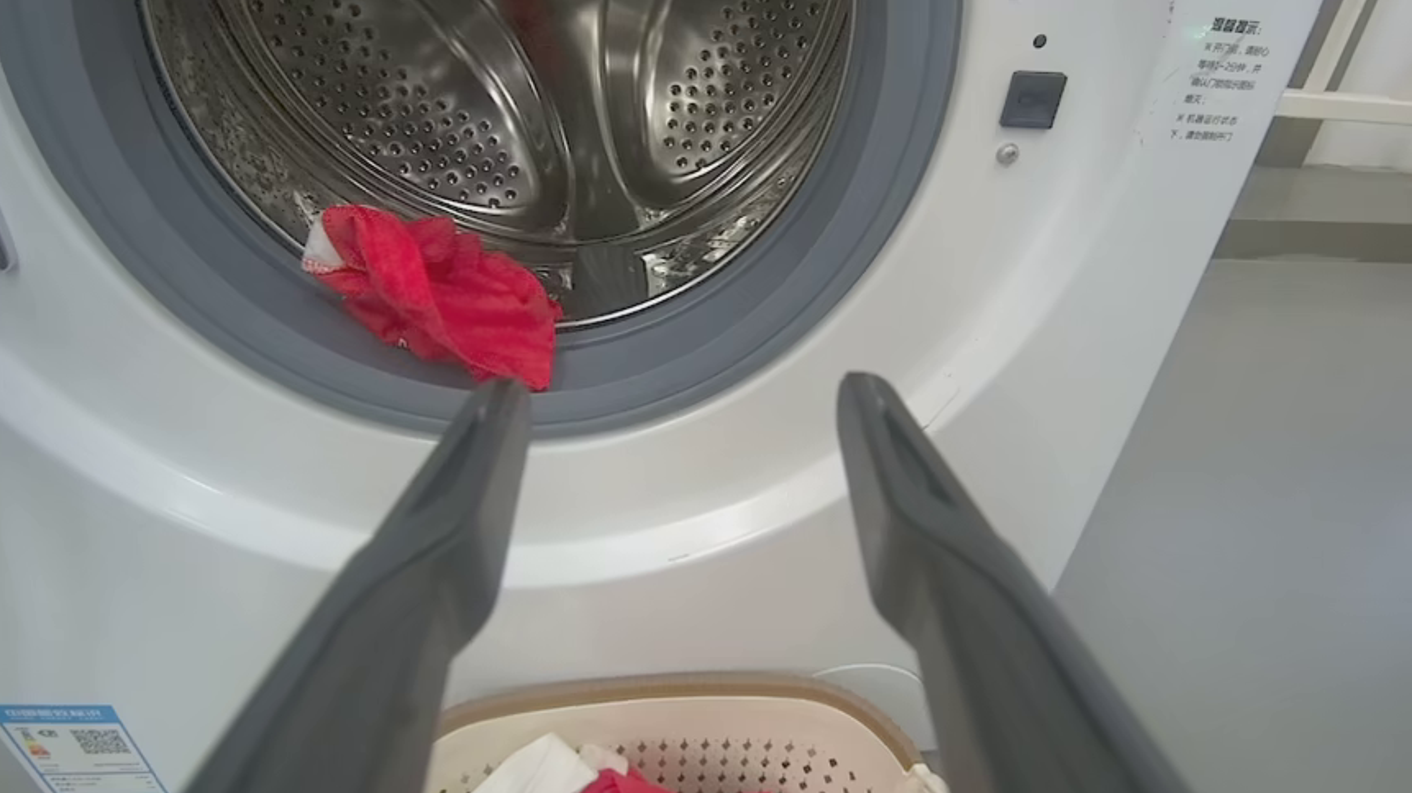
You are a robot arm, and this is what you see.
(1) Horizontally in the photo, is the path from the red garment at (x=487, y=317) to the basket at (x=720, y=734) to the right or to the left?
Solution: right
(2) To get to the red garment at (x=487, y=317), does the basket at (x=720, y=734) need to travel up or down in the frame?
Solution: up
